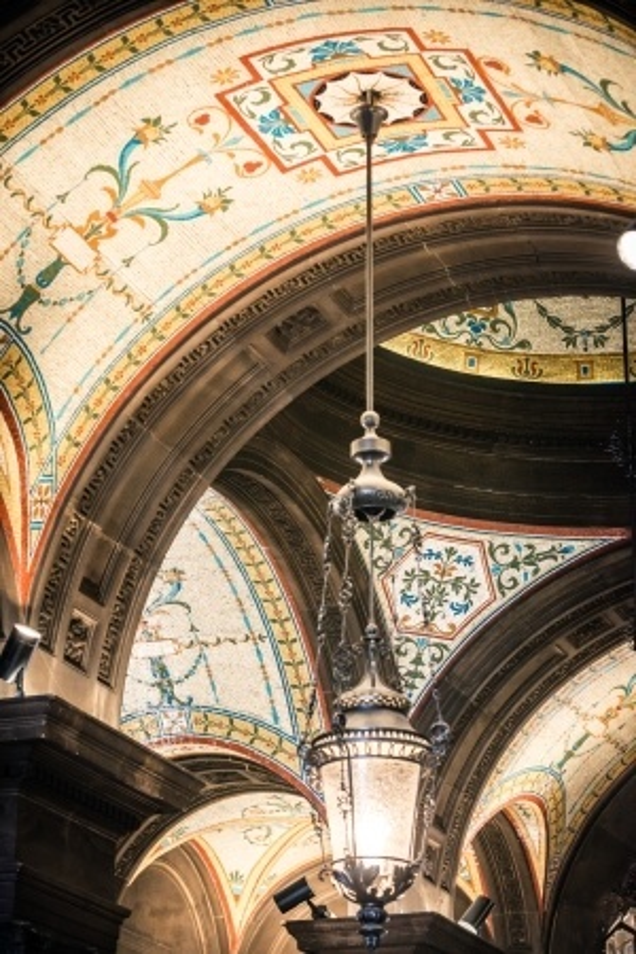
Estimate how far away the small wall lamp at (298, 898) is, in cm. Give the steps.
Edges: (298, 878), (328, 918)
Physical span ≈ 26.7 cm
Span in pixels = √((328 - 298)² + (918 - 878)²) = 50 px
Focal length ≈ 2050 px
Distance = focal length × physical span / span in pixels = 2050 × 26.7 / 50 = 1094.7 cm
